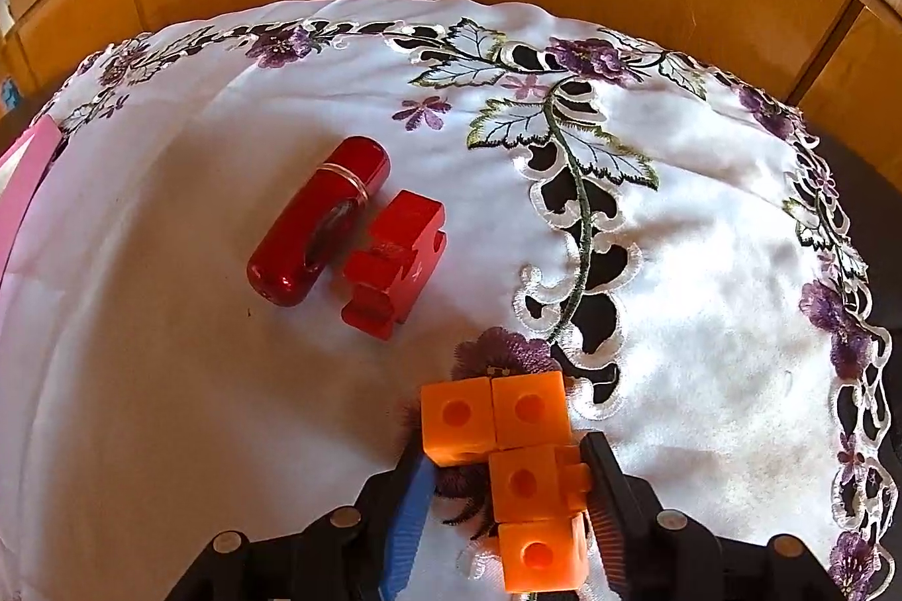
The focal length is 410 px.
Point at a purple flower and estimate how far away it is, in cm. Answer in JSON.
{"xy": [588, 57], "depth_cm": 21.9}
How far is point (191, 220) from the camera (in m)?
0.138
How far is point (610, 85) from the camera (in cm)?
21.0
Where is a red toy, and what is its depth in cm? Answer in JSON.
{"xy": [389, 275], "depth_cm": 11.4}
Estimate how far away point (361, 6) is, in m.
0.225
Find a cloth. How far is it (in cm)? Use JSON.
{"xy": [643, 216], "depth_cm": 17.2}
